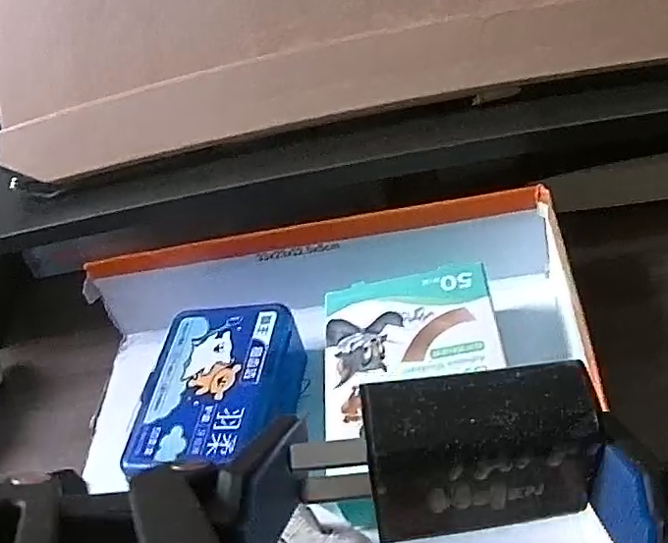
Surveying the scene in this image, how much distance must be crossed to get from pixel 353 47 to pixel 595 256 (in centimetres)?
15.1

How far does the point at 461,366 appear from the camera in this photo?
0.875 ft

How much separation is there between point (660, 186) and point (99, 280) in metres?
0.29

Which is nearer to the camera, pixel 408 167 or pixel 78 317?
pixel 408 167

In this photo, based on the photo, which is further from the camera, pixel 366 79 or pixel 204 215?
pixel 204 215

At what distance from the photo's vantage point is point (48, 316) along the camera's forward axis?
0.42 metres

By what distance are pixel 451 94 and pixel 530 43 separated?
0.04 metres

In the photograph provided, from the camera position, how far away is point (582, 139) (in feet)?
0.97

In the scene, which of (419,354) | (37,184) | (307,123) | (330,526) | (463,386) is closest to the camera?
(463,386)

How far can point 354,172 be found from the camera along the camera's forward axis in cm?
31.5

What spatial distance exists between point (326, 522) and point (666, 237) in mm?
220

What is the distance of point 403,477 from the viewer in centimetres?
11.5

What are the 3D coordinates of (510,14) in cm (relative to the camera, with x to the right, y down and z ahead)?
(7.6, -11.4, 30.4)

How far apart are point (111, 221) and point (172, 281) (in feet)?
0.14

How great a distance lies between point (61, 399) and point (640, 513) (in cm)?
33.1

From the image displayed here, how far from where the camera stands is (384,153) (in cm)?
31.2

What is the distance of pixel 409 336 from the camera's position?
0.28 meters

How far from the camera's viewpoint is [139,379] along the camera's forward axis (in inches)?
13.97

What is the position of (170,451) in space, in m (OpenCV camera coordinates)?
(-0.064, 0.068, 0.272)

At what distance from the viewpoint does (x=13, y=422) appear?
36.1 centimetres

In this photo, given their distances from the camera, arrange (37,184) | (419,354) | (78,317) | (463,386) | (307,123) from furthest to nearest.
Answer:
(78,317) > (37,184) > (307,123) > (419,354) > (463,386)

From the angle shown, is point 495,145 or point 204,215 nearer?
point 495,145

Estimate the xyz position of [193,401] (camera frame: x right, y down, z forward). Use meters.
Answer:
(-0.057, 0.052, 0.289)
